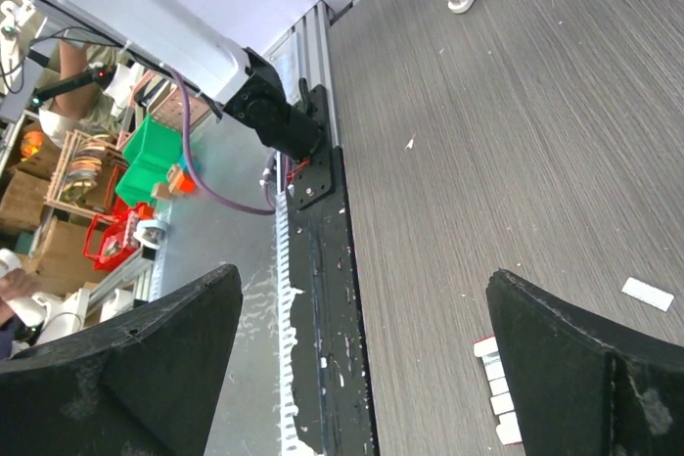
> How far into the scene is the box at (18, 215), counting from the camera? Report lengths in feet.
10.7
> Figure out the length of the box at (18, 215). Report lengths in feet.
1.6
